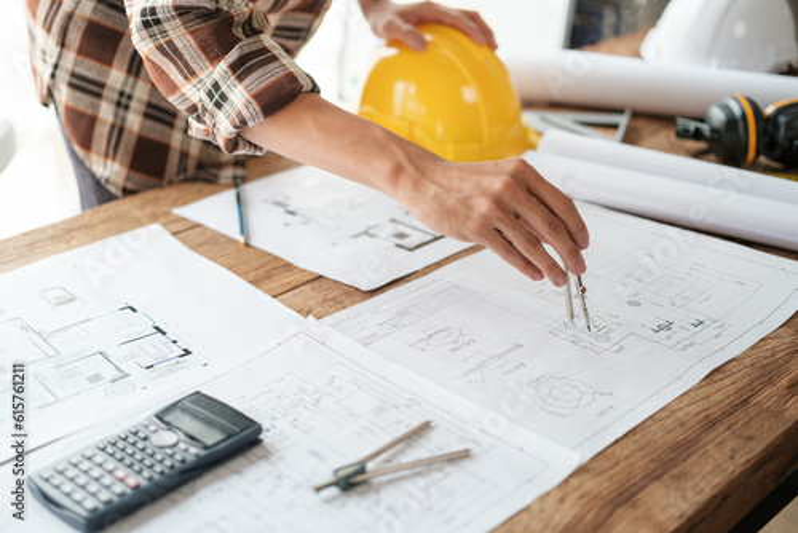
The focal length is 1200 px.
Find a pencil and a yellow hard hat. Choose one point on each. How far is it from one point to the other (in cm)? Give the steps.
Pencil: at (240, 214), depth ≈ 147.4 cm
Yellow hard hat: at (447, 98), depth ≈ 156.8 cm
Offset across the image ≈ 30.3 cm
Depth offset = 156.8 - 147.4 = 9.4 cm
Straight-line distance = √(offset across the image² + depth offset²) = √(30.3² + 9.4²) = 31.7 cm
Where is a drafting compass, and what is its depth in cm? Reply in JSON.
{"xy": [359, 466], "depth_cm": 107.0}
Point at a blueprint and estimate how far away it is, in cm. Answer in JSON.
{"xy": [327, 227], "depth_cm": 148.9}
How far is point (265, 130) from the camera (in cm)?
130.9
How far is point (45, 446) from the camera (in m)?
1.110
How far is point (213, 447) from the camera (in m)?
1.080
